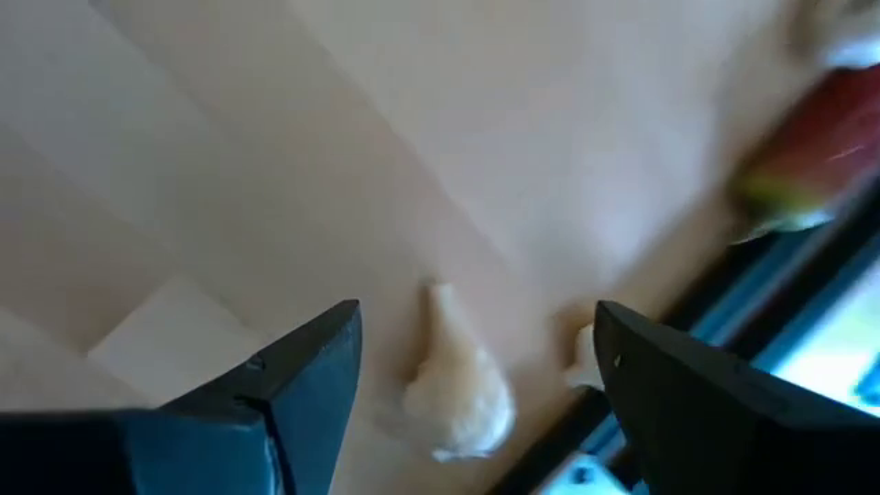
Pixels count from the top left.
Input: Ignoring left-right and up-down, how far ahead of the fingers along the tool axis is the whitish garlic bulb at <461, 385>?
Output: 58 mm
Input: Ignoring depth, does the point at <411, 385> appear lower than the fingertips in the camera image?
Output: Yes
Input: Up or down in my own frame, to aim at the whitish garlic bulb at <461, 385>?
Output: Down
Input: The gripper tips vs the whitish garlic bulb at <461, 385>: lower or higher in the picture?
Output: Higher
